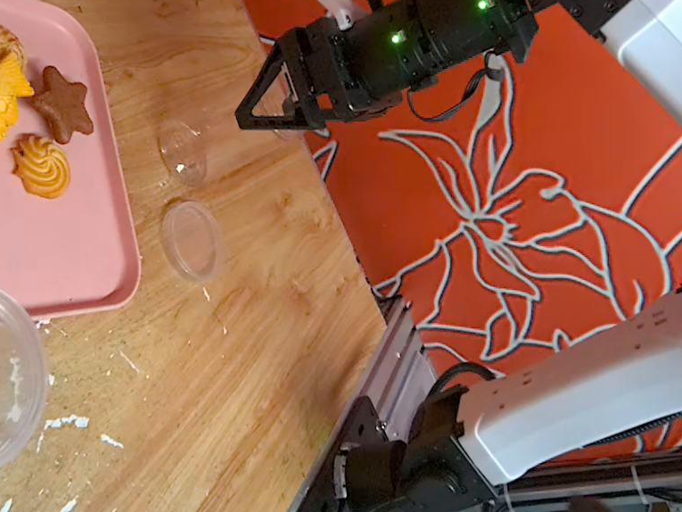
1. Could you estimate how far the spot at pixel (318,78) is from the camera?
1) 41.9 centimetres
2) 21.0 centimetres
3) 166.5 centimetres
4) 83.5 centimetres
1
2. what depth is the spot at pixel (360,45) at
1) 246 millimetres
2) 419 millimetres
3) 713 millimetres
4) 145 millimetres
2
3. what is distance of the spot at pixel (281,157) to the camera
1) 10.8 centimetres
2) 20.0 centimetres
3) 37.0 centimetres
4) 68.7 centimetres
4
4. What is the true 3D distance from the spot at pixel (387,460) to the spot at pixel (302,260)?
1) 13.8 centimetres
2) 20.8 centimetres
2
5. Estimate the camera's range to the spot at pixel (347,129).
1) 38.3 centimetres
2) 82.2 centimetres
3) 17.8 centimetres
2
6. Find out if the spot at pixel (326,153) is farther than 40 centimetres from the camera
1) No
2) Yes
2
